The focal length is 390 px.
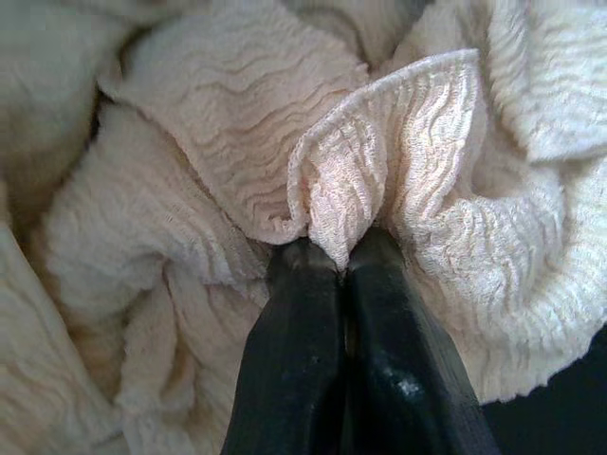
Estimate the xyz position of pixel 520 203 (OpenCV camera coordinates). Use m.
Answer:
(0.050, -0.005, 0.086)

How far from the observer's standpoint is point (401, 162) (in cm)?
8.2

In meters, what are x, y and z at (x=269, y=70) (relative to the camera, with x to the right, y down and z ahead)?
(-0.007, -0.035, 0.087)

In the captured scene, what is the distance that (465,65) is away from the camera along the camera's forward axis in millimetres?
75

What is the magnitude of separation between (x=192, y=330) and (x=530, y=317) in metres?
0.083

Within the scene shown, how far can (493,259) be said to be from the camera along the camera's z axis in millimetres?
85

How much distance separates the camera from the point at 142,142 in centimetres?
8.2

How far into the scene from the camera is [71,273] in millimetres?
78

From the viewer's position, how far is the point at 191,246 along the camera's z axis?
0.077 metres

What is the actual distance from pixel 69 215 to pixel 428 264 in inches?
3.09

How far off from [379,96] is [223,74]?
0.113ft

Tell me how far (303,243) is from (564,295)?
0.069 metres

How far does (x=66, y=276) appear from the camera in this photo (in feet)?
0.257

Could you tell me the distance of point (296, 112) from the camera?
88 millimetres

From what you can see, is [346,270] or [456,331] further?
[456,331]

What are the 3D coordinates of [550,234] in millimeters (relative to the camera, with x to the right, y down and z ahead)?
(62, 3, 93)

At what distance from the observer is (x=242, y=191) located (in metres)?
0.083
